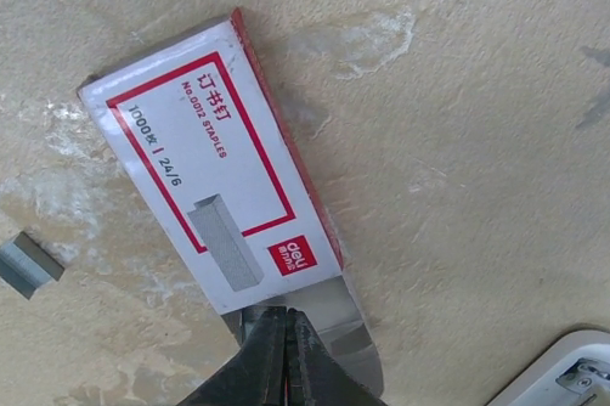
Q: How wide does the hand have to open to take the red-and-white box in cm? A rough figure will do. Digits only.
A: 4
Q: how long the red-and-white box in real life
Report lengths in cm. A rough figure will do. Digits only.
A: 7
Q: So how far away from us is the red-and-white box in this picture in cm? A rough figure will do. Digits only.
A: 11
